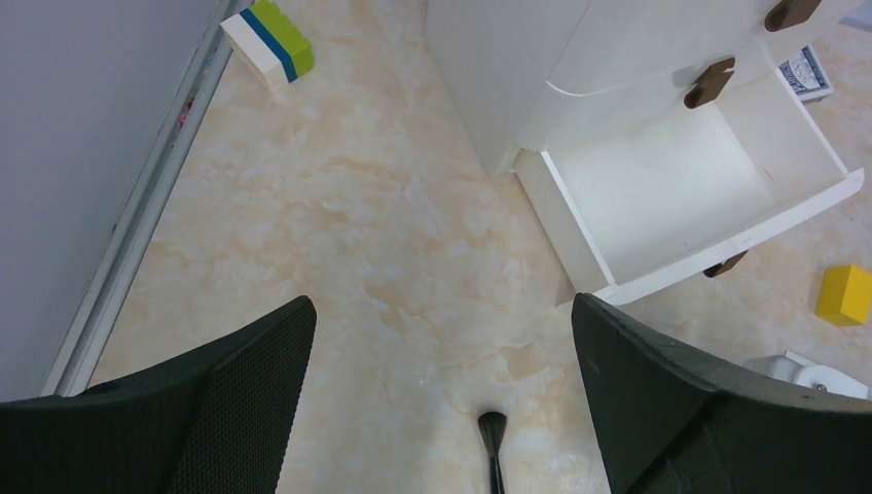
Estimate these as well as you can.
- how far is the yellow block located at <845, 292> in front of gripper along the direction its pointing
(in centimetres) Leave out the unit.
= 14.3
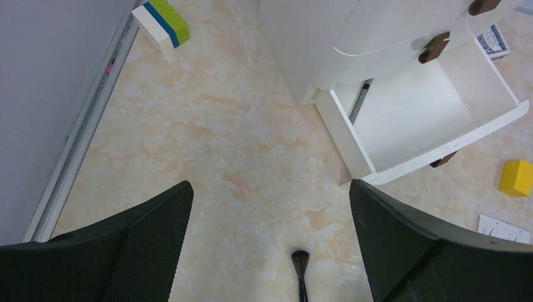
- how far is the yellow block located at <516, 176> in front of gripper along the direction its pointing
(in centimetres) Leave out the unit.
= 14.5
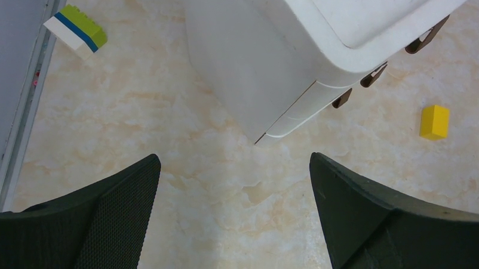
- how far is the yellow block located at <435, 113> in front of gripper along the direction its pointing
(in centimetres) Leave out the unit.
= 19.5
